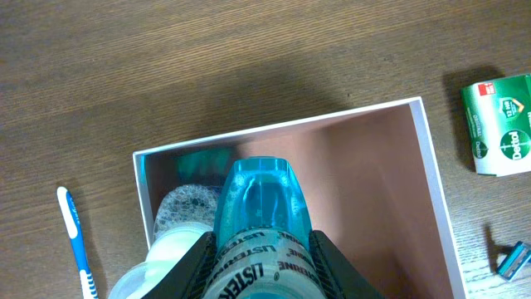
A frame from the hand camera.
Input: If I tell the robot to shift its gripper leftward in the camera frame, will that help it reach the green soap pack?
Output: no
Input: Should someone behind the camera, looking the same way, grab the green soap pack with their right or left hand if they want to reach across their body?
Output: left
